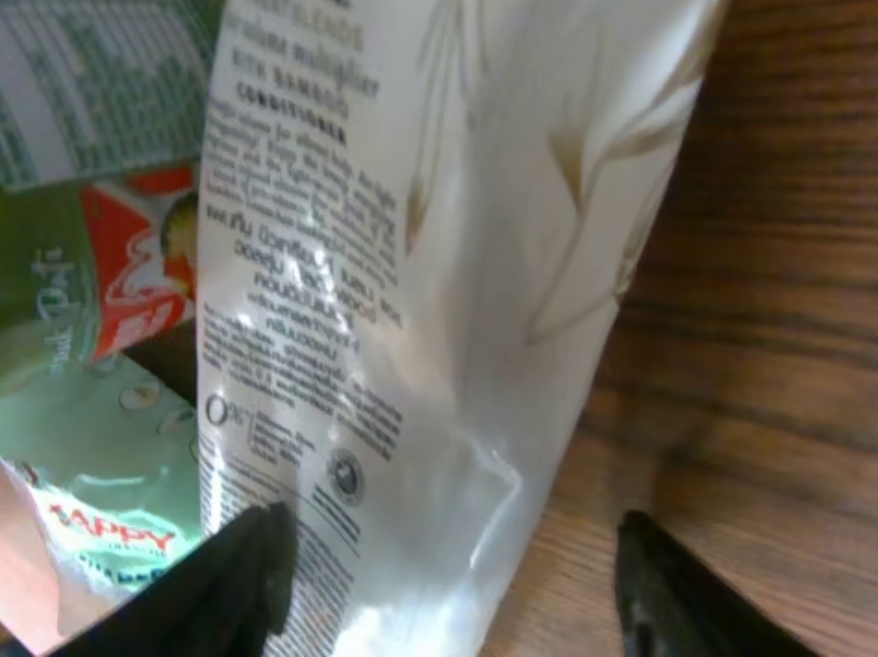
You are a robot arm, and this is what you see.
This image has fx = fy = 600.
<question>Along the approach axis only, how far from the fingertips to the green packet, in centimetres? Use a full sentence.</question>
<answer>Moving straight along its axis, the tool tip reaches the level of the green packet after 5.0 cm.</answer>
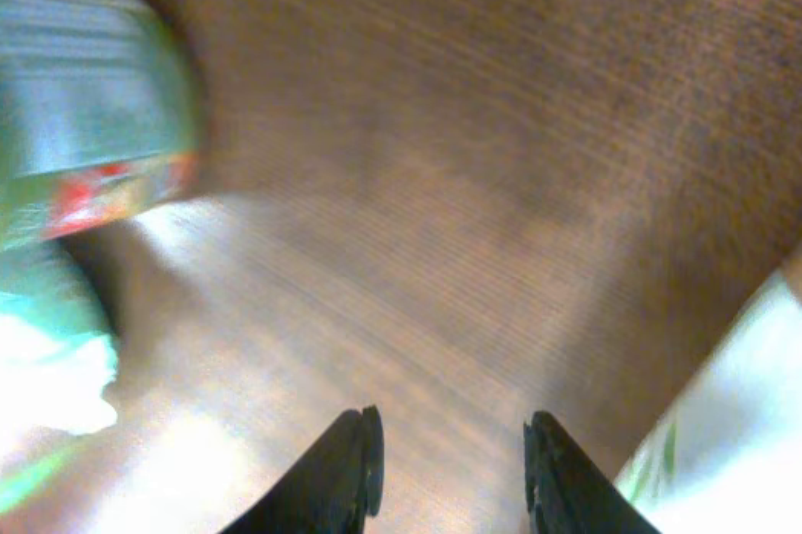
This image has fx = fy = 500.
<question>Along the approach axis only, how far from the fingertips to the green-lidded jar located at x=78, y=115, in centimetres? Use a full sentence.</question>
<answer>Moving straight along its axis, the tool tip reaches the level of the green-lidded jar located at x=78, y=115 after 4.2 cm.</answer>
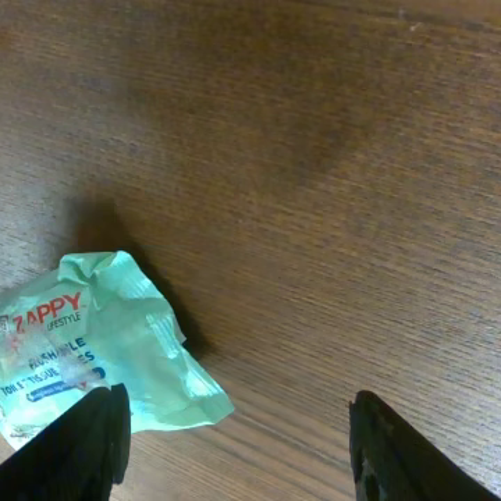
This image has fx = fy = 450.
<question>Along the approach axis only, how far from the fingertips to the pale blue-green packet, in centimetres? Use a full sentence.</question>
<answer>Moving straight along its axis, the tool tip reaches the level of the pale blue-green packet after 6.1 cm.</answer>
